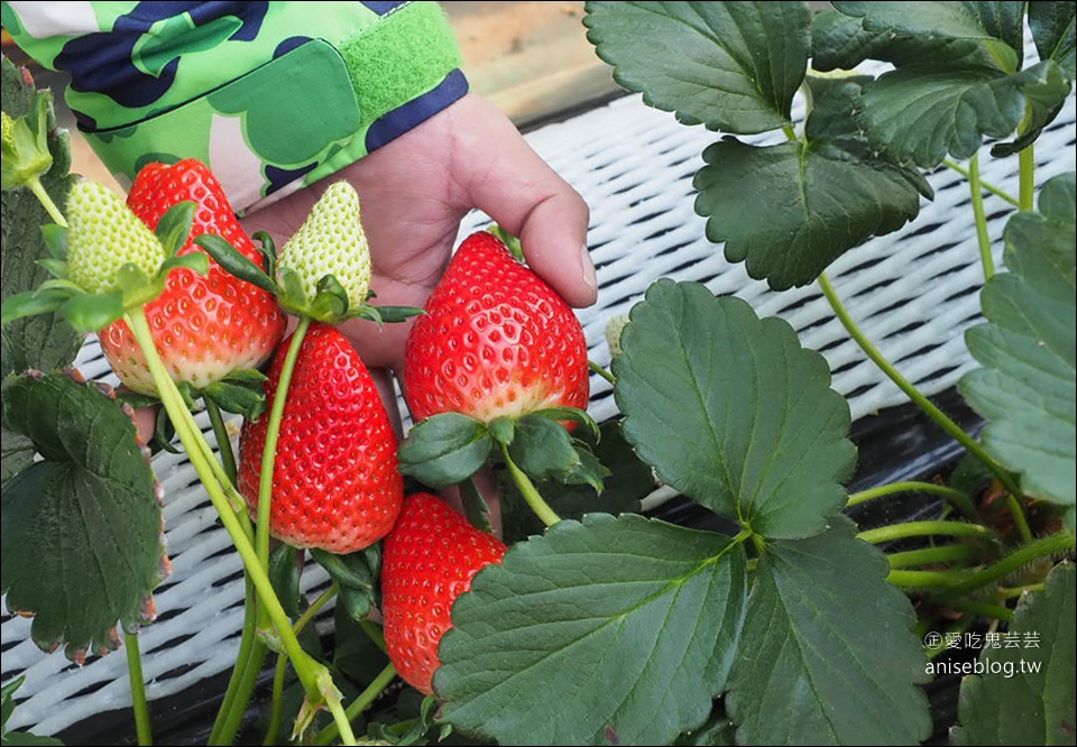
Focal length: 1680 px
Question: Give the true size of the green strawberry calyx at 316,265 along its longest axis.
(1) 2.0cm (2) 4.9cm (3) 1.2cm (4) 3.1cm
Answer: 2

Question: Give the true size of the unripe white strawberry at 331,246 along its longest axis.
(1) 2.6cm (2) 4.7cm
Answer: 1

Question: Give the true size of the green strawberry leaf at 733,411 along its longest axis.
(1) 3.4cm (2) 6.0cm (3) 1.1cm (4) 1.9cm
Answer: 2

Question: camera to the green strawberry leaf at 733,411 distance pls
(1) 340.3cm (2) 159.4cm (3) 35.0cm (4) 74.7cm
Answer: 3

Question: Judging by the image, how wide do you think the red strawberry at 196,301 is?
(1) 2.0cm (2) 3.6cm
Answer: 2

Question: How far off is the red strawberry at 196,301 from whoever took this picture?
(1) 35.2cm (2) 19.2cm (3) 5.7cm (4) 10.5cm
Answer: 1

